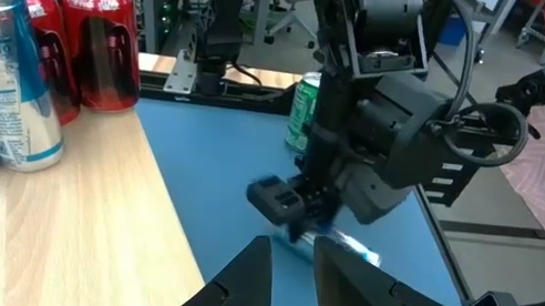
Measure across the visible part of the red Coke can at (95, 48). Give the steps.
Actual size ≈ 5.6 cm
Edge pixels: (70, 51), (135, 44)
Size in pixels = √((135 − 70)² + (51 − 44)²) = 65 px
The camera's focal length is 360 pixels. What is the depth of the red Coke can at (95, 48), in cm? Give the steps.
Depth = focal length × actual size / size in pixels = 360 × 5.6 / 65 = 31.0 cm
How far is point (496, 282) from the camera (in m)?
1.606
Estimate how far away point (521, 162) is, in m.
2.121
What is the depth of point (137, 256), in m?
0.250
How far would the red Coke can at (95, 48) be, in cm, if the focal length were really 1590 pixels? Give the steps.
Depth = focal length × actual size / size in pixels = 1590 × 5.6 / 65 = 137.0 cm
